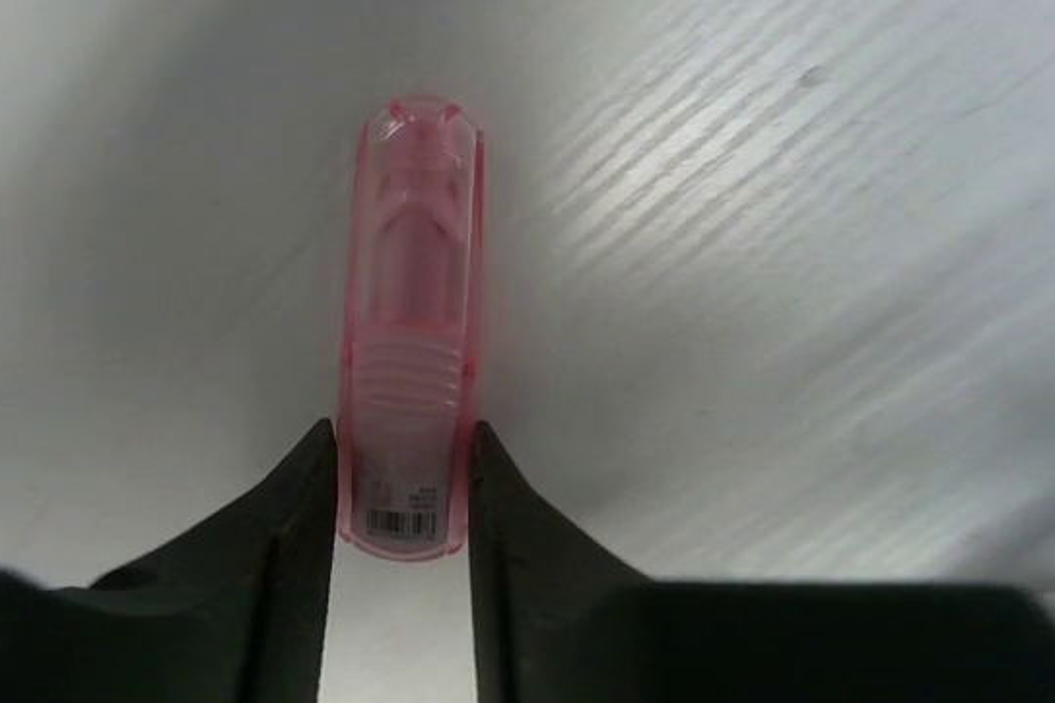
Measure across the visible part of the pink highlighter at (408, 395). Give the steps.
Physical size: about 8.2 cm
Opposite edges: (401, 560), (421, 98)
Size in pixels = sqrt((421 - 401)^2 + (560 - 98)^2) = 462 px
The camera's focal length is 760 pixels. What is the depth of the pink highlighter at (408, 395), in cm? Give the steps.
Distance = focal length * physical size / size in pixels = 760 * 8.2 / 462 = 13.5 cm
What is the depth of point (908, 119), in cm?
12.1
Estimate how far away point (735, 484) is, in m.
0.148
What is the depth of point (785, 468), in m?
0.146
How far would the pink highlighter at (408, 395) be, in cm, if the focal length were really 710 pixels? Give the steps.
Distance = focal length * physical size / size in pixels = 710 * 8.2 / 462 = 12.6 cm
